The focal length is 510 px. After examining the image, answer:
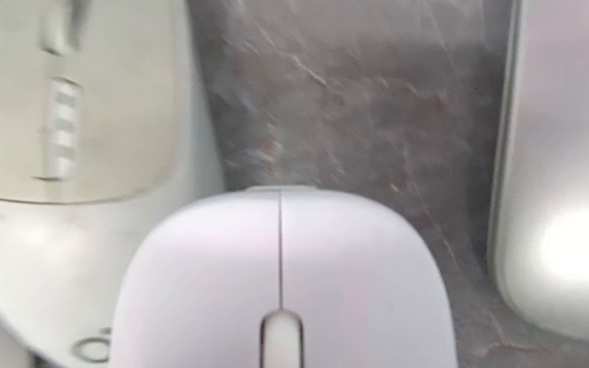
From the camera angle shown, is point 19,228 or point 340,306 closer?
point 340,306

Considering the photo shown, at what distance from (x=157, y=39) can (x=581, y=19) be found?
0.104m

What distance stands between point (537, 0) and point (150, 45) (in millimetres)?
96

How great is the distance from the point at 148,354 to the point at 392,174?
0.091 meters

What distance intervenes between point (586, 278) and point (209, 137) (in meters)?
0.097

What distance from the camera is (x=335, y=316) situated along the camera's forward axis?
0.247 feet

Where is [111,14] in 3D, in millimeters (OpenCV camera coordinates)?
(-46, -40, 127)

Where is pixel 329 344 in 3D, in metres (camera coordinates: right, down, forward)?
(0.005, 0.021, 0.074)

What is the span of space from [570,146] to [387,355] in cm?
7.9

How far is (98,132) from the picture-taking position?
122mm

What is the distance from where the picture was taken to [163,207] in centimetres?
11.8

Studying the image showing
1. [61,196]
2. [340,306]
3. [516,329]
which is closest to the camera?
[340,306]

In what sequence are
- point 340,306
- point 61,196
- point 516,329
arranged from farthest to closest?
point 516,329
point 61,196
point 340,306

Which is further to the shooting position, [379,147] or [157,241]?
[379,147]

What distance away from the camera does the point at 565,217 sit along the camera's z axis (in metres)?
0.123

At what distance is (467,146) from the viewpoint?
145 millimetres

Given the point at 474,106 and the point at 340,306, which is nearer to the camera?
the point at 340,306

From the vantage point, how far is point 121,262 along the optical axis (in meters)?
0.116

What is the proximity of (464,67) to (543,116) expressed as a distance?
2.9cm

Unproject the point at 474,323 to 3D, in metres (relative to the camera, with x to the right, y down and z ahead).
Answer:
(0.050, 0.036, 0.144)

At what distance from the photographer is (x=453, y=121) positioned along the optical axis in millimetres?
146

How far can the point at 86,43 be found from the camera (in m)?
0.124

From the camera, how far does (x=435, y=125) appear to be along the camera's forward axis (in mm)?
146
